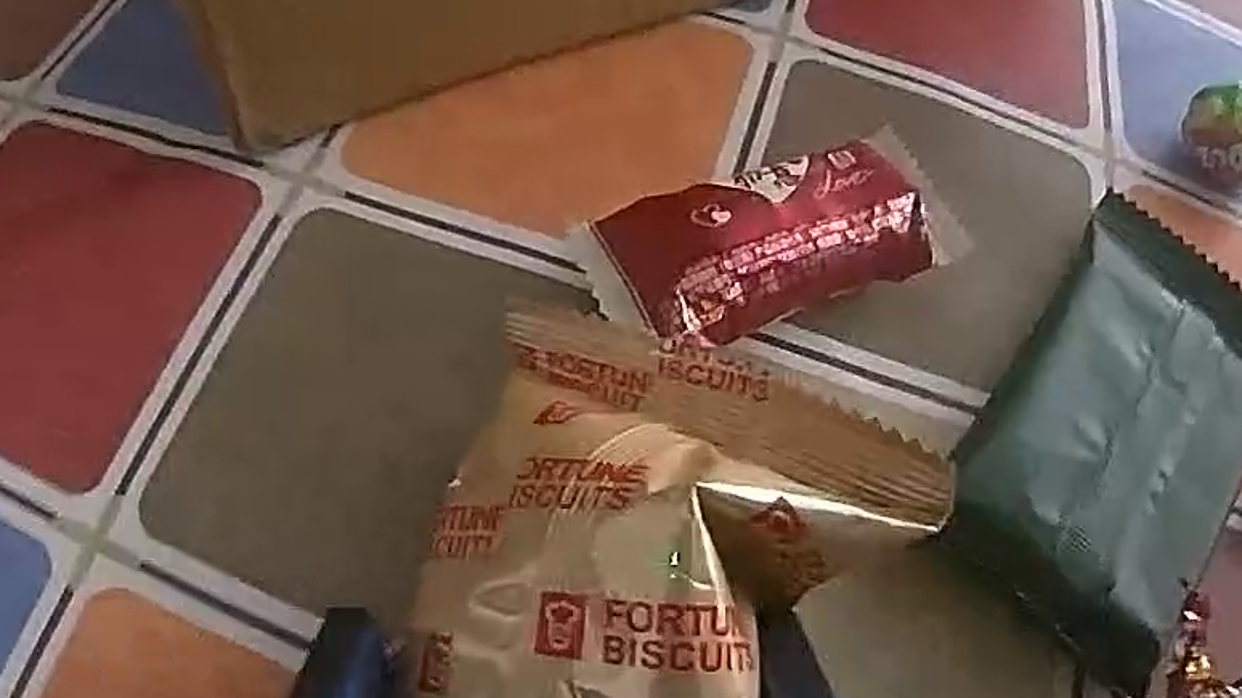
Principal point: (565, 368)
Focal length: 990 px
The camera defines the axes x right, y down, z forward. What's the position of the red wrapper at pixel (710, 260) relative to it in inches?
(0.9, -0.7, 5.8)
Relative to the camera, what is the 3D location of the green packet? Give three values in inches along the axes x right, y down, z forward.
(3.3, 0.5, 5.4)
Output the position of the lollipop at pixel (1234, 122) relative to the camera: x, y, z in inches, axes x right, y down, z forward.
(5.6, -2.2, 6.6)
